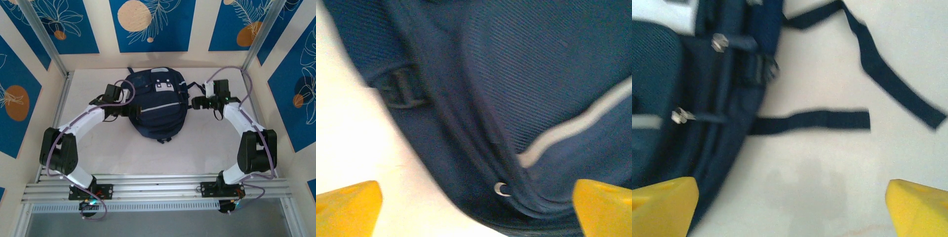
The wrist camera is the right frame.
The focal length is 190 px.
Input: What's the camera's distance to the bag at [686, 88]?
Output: 17.6 cm
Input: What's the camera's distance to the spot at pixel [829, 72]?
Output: 23.8 cm
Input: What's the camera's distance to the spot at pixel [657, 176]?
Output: 16.1 cm
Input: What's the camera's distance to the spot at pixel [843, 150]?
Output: 21.4 cm
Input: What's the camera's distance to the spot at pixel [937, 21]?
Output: 24.0 cm
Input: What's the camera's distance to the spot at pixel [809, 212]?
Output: 20.2 cm
